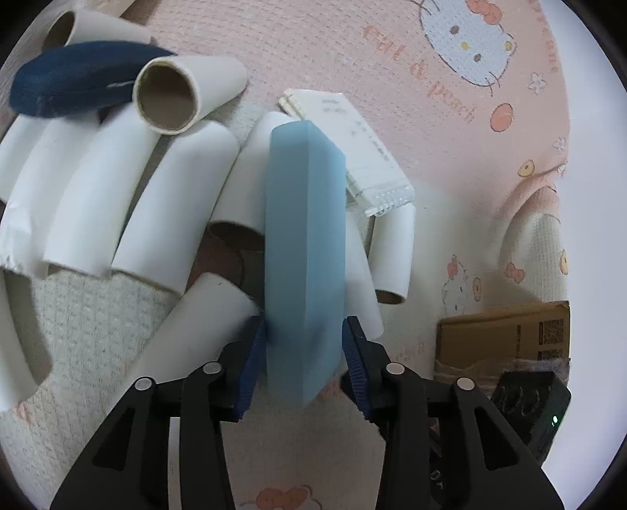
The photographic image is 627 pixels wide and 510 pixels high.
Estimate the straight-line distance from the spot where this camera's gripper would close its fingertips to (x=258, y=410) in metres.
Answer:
0.080

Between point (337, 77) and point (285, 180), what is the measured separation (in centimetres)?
17.7

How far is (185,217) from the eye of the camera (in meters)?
0.108

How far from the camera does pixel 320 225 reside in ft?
0.391

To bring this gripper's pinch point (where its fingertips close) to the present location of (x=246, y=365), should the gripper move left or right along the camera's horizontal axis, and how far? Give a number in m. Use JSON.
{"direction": "left", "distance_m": 0.023}

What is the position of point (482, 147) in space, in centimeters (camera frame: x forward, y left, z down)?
(29.9, -30.1, -19.9)

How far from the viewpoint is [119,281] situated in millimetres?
113

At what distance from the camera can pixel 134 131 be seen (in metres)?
0.092

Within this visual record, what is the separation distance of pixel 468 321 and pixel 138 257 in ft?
1.134

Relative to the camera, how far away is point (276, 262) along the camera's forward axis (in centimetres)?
11.2

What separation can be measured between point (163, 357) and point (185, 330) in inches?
0.73

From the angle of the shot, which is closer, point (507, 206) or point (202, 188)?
point (202, 188)

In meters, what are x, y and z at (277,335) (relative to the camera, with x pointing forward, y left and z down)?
(0.113, 0.015, 0.035)

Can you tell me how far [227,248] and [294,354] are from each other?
0.286 ft

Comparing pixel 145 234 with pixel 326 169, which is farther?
pixel 326 169

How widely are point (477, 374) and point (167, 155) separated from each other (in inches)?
14.57

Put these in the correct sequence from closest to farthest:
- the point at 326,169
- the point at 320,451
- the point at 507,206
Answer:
1. the point at 326,169
2. the point at 320,451
3. the point at 507,206

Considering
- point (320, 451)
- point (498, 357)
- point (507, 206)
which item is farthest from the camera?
point (507, 206)

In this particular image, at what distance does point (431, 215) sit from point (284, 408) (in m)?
0.333

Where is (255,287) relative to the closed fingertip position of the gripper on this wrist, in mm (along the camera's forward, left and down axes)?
(36, 37, -17)

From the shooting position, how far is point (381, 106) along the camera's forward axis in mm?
225

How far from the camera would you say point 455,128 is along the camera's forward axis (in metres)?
0.264

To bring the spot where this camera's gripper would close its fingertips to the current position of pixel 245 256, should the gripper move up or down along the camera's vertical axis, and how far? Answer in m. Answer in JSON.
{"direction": "up", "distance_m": 0.039}

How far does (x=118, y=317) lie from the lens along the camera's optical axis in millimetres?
108

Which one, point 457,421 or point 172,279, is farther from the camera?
point 172,279

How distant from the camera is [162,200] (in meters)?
0.105

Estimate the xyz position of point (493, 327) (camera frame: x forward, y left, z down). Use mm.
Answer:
(223, -229, 80)
